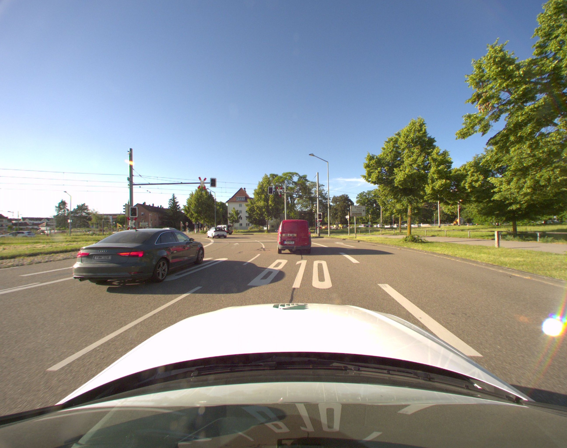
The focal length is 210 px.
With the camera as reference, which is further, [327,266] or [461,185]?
[461,185]

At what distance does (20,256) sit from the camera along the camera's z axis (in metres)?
9.42

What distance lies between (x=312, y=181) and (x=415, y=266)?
52.7 meters

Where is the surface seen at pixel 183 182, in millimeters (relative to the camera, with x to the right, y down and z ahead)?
(-10774, -4067, 21916)

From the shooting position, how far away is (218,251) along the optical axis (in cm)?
1213

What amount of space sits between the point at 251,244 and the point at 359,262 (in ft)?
34.2

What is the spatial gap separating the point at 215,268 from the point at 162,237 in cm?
197

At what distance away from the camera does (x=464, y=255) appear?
9.12 m

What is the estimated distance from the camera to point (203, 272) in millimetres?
6654

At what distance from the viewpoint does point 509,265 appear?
22.9 feet

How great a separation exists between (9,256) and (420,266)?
16.9 m

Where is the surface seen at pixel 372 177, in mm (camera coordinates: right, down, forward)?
(6418, -3355, 16073)

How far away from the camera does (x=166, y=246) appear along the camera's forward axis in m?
5.89

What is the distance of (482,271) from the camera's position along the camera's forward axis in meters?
6.64

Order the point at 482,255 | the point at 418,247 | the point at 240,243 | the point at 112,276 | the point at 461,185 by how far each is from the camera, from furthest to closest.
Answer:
the point at 240,243, the point at 461,185, the point at 418,247, the point at 482,255, the point at 112,276

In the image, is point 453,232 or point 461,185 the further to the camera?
point 453,232

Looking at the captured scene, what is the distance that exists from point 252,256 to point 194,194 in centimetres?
4553

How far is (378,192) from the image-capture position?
1887 cm

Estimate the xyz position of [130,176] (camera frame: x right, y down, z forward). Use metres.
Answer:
(-14.71, -4.31, 19.95)

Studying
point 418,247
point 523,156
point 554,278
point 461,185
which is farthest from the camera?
point 461,185

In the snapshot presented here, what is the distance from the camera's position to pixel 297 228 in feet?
34.1

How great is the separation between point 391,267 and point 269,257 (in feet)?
16.6

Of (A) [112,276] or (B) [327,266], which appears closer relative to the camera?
(A) [112,276]
